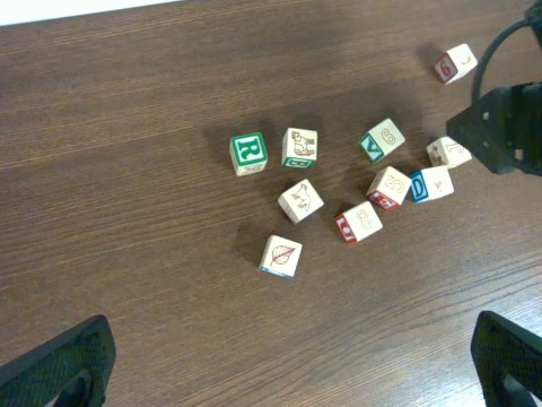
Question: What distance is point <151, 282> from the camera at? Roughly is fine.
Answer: Its depth is about 34cm.

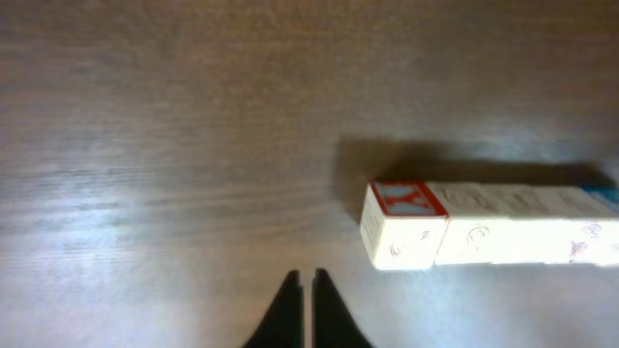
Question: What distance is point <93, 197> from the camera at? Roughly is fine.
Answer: Its depth is about 15cm.

